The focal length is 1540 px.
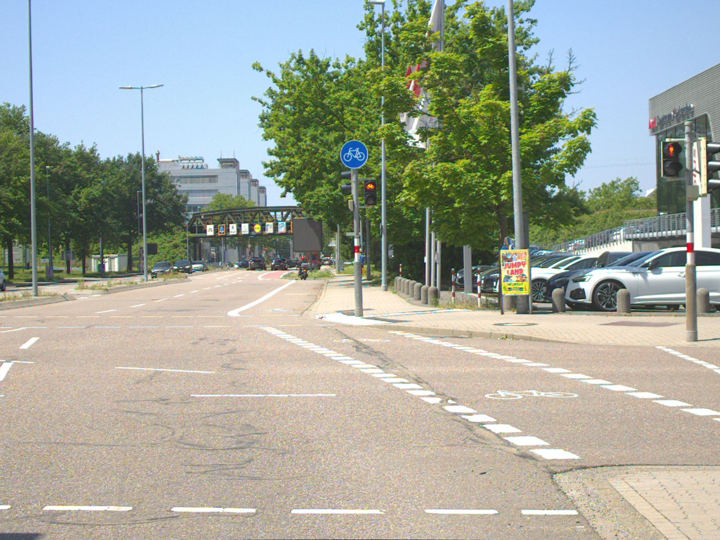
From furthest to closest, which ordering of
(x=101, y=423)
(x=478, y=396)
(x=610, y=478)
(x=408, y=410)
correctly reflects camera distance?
(x=478, y=396)
(x=408, y=410)
(x=101, y=423)
(x=610, y=478)

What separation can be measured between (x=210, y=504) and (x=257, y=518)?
1.51 ft

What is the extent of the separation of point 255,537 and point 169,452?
10.1 ft

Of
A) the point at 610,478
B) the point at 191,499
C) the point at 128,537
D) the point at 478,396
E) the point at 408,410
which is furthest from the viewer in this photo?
the point at 478,396

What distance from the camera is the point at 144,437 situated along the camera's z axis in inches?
467

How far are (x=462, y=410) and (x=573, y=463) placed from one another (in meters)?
3.22

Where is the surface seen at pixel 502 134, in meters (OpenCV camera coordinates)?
(3.00, -2.84, 32.48)

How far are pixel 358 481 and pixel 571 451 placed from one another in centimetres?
209

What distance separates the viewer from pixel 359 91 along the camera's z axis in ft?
214

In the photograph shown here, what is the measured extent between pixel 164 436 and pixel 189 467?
1.57 metres

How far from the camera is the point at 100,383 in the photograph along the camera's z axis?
16384 millimetres

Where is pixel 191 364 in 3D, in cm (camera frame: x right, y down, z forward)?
(-212, 117, 1930)

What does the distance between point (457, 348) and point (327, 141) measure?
42.2 m

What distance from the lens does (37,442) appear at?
11.6 meters

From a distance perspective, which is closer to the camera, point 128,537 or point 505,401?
point 128,537

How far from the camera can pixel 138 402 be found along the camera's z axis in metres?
14.4

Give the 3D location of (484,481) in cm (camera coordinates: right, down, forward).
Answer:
(78, 131, 961)

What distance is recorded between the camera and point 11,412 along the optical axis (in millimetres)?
13531

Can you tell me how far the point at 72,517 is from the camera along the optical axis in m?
8.47

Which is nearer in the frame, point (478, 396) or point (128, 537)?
point (128, 537)

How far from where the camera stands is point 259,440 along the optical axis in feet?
38.3

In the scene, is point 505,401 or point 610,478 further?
point 505,401

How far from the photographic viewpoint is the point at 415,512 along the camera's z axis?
867 cm
